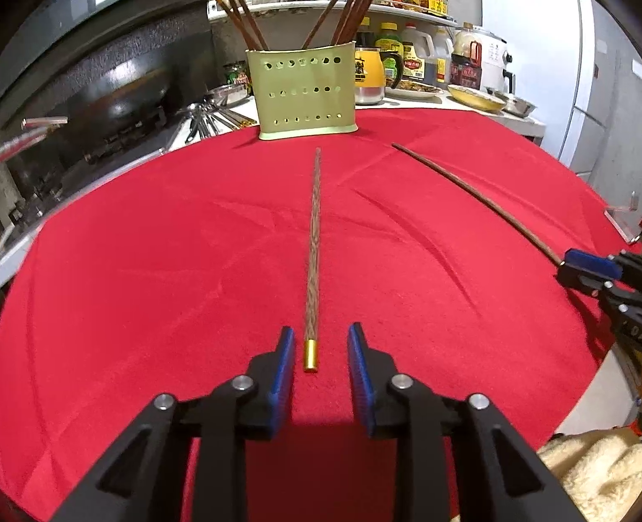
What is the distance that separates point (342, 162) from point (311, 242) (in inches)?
5.05

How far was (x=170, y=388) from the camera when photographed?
11.2 centimetres

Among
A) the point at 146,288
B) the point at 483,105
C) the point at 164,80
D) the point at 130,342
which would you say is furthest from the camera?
the point at 483,105

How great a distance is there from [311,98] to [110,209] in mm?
304

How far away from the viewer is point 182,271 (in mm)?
171

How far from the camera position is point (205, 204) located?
22.8 centimetres

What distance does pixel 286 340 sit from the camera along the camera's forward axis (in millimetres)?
105

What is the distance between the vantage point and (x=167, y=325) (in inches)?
5.51

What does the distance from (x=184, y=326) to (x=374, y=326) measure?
113 mm

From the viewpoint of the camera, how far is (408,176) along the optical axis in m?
0.242

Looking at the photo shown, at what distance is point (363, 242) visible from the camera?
0.179 m

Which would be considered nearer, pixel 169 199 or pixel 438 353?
pixel 438 353

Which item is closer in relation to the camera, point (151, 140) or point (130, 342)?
point (130, 342)

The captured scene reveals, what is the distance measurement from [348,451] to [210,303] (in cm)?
11.6

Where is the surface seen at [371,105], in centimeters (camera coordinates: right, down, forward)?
(10.7, -32.9, 46.8)

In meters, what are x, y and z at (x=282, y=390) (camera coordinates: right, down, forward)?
(-0.013, 0.043, 0.079)

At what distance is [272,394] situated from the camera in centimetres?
7.2
